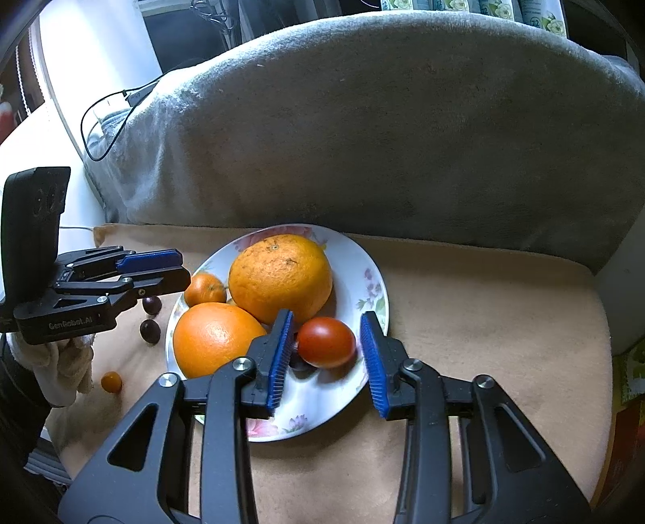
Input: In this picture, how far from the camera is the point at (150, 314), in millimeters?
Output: 226 mm.
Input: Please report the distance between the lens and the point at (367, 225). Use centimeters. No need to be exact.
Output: 20 cm.
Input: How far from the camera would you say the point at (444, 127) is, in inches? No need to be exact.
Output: 5 in.
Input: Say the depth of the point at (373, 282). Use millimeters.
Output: 166 mm.
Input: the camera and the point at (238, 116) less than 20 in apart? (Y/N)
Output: Y.
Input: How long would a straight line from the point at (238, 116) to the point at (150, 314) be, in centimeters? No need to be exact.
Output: 23 cm.
